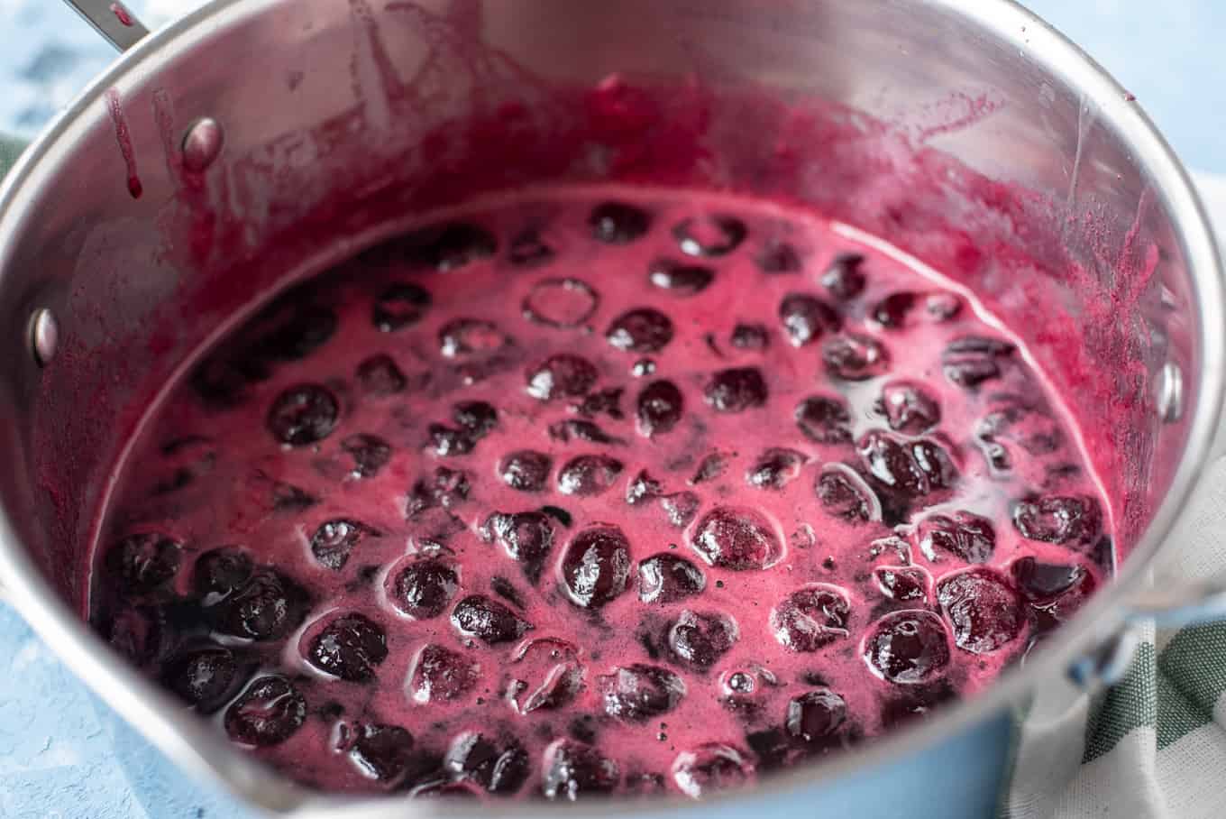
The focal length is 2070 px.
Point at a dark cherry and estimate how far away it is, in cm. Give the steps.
Pixel: (1059, 520)
Edges: (1013, 518), (1101, 521)
Size in pixels = √((1101 − 1013)² + (521 − 518)²) = 88 px
Physical size ≈ 1.6 cm
Depth = focal length × physical size ÷ size in pixels = 2070 × 1.6 ÷ 88 = 37.6 cm
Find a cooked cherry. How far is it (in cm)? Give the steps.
Pixel: (737, 539)
Edges: (694, 531), (782, 548)
Size in pixels = √((782 − 694)² + (548 − 531)²) = 90 px
Physical size ≈ 1.6 cm
Depth = focal length × physical size ÷ size in pixels = 2070 × 1.6 ÷ 90 = 36.8 cm
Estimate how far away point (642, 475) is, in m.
0.382
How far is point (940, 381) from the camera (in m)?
0.400
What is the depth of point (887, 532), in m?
0.372
